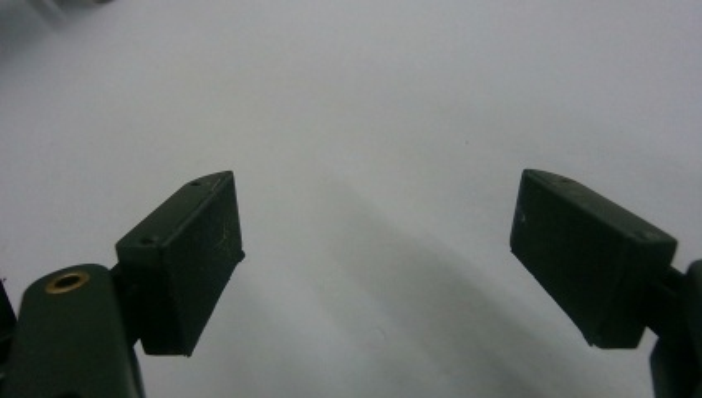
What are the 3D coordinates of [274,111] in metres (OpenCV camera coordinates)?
(-0.040, -0.047, 0.190)

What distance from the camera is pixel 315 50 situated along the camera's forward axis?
20.9cm

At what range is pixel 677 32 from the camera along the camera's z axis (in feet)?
0.531

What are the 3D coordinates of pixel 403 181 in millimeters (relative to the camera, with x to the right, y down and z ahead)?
(23, -8, 153)

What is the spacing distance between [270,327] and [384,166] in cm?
8.1

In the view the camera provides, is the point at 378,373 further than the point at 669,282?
Yes

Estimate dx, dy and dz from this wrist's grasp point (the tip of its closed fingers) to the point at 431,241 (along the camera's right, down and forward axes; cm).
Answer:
(2.2, 0.8, 2.5)

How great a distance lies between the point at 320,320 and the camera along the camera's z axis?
0.429 feet

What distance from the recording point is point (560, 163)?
0.143 m

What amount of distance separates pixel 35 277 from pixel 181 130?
9.7 centimetres

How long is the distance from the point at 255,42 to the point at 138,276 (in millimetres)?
195

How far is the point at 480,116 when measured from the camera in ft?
0.531

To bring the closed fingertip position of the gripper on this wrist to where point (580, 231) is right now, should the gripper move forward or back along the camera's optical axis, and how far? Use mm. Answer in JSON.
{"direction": "back", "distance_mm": 37}

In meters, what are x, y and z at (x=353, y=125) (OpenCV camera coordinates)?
(0.002, -0.036, 0.175)

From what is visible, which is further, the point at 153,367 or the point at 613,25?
the point at 613,25

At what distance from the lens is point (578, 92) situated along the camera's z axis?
0.518 feet

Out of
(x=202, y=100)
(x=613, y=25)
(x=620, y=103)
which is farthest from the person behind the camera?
(x=202, y=100)

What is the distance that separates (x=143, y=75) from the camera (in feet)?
0.763

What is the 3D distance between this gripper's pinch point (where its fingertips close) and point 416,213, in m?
0.037

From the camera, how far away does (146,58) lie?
9.52 inches

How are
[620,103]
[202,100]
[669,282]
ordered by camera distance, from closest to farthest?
[669,282] < [620,103] < [202,100]

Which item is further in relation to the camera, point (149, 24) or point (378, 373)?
point (149, 24)

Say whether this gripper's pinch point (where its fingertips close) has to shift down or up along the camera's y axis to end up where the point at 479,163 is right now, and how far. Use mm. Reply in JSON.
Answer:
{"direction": "up", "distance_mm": 24}

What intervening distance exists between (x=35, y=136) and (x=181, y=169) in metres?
0.118

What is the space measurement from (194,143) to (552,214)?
0.171m

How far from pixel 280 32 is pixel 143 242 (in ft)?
0.636

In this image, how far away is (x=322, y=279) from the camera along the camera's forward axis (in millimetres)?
139
